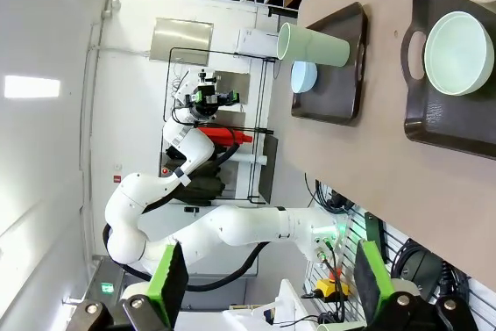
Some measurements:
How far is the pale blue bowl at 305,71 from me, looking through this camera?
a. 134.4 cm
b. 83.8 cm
b. 83.8 cm
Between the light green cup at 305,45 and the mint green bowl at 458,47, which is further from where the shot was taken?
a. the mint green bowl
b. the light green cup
b. the light green cup
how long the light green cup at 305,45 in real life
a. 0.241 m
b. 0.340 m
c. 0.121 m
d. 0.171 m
d. 0.171 m
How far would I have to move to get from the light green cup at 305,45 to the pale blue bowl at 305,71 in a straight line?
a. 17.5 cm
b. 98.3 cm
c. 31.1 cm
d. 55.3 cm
a. 17.5 cm
